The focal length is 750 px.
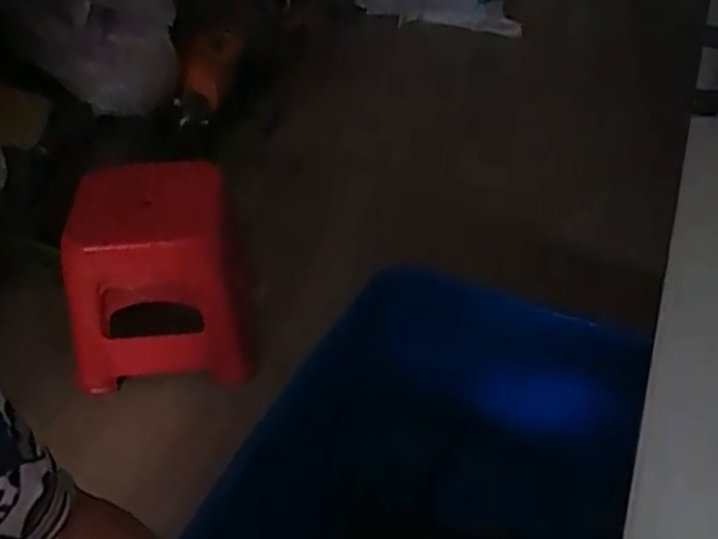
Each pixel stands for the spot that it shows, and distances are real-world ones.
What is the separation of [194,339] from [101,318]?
149 mm

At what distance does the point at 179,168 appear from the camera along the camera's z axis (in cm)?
128.5

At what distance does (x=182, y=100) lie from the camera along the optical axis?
1716mm

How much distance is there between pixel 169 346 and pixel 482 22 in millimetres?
1859

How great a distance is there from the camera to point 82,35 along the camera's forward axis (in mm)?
1540

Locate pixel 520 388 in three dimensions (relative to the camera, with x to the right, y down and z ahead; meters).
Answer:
(0.216, 0.160, 1.010)

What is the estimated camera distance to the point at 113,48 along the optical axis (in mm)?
1562

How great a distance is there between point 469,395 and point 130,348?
1.765 feet

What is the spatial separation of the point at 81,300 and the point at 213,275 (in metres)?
0.205

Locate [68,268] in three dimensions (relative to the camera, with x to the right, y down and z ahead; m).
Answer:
(-0.444, -0.001, 1.152)

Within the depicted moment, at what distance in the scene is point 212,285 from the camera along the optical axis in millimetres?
1198

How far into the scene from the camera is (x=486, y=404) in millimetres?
1032

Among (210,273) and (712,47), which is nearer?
(712,47)

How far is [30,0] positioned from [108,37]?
16.5cm

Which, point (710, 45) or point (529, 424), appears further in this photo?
point (529, 424)

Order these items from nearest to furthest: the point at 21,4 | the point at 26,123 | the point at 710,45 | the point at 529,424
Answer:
the point at 710,45, the point at 529,424, the point at 26,123, the point at 21,4

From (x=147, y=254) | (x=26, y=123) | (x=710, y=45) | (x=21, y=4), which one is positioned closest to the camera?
(x=710, y=45)

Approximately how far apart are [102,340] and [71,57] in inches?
27.68

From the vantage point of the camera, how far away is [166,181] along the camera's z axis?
125.8 centimetres

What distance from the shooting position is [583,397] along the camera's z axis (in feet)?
3.183

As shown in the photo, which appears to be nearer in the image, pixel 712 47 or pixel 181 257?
pixel 712 47

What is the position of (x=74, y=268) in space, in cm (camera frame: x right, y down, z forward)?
(-43.4, -0.1, 115.1)

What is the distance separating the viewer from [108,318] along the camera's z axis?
1.177 meters
